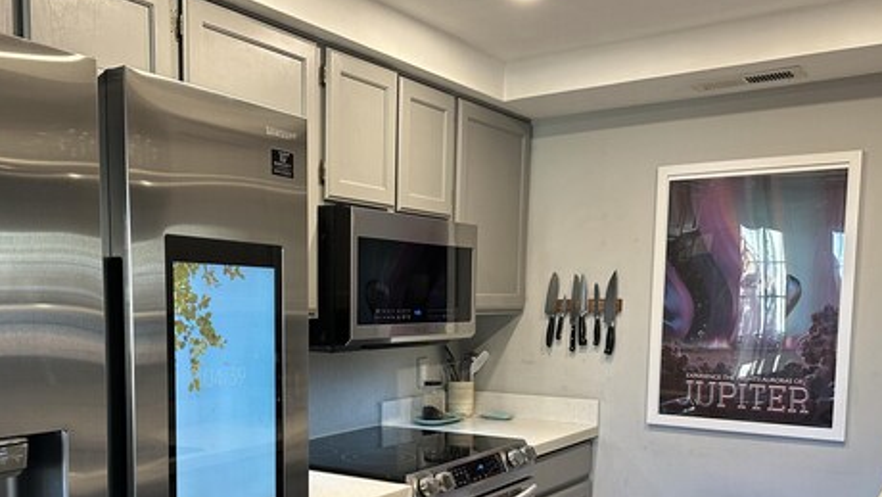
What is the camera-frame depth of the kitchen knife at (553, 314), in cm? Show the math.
Opposite edges: (554, 272), (549, 347)
Real span parallel to the image plane ≈ 32.6 cm
Span in pixels = sqrt((554 - 549)^2 + (347 - 272)^2) = 75 px
Focal length ≈ 840 px
Distance from the camera = focal length * real span / span in pixels = 840 * 32.6 / 75 = 365.1 cm
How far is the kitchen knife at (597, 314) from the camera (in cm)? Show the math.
Opposite edges: (598, 283), (596, 346)
Real span parallel to the image plane ≈ 26.6 cm
Span in pixels = sqrt((598 - 596)^2 + (346 - 283)^2) = 63 px
Distance from the camera = focal length * real span / span in pixels = 840 * 26.6 / 63 = 354.7 cm
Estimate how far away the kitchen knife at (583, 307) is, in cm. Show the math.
Opposite edges: (584, 275), (582, 347)
Real span parallel to the image plane ≈ 30.5 cm
Span in pixels = sqrt((584 - 582)^2 + (347 - 275)^2) = 72 px
Distance from the camera = focal length * real span / span in pixels = 840 * 30.5 / 72 = 355.8 cm
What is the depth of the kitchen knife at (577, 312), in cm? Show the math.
Opposite edges: (576, 274), (575, 350)
Real span parallel to the image plane ≈ 32.3 cm
Span in pixels = sqrt((576 - 575)^2 + (350 - 274)^2) = 76 px
Distance from the camera = focal length * real span / span in pixels = 840 * 32.3 / 76 = 357.0 cm
